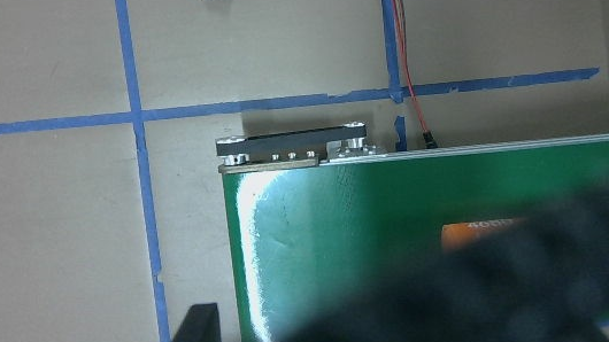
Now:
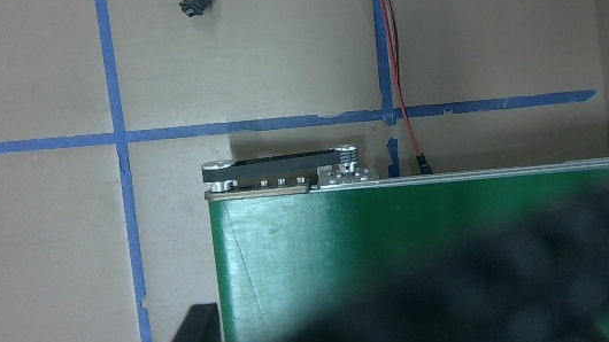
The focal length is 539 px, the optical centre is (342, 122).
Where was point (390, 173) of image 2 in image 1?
[397, 149]
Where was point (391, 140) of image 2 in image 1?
[398, 118]
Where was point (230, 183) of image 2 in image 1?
[242, 156]
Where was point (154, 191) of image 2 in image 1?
[169, 168]
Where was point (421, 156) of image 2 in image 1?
[427, 133]
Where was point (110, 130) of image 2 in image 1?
[127, 109]
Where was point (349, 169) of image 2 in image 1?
[358, 144]
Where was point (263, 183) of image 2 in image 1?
[275, 156]
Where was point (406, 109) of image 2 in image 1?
[413, 87]
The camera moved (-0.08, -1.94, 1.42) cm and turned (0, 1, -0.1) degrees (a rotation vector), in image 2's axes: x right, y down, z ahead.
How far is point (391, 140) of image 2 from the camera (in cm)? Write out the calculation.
Same point in image 1: (398, 118)
Lens distortion: small
With the camera's turn undone = (398, 118) rotated by (0, -1, 0.1) degrees = (389, 118)
Disparity in y = 118 - 140 = -22 px
Pixels from centre = 118 - 122 = -4 px
Depth = (focal length * move down - pixels from centre * move ahead) / disparity = (539 * (-1.94) - (-4) * 1.42) / (-22) = (-1045.66 - (-5.68)) / (-22) = -1039.98 / (-22) = 47.3 cm
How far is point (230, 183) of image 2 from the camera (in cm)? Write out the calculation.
Same point in image 1: (242, 156)
Lens distortion: small
With the camera's turn undone = (242, 156) rotated by (0, -1, 0.1) degrees = (232, 156)
Disparity in y = 156 - 183 = -27 px
Pixels from centre = 156 - 122 = 34 px
Depth = (focal length * move down - pixels from centre * move ahead) / disparity = (539 * (-1.94) - 34 * 1.42) / (-27) = (-1045.66 - 48.28) / (-27) = -1093.94 / (-27) = 40.5 cm
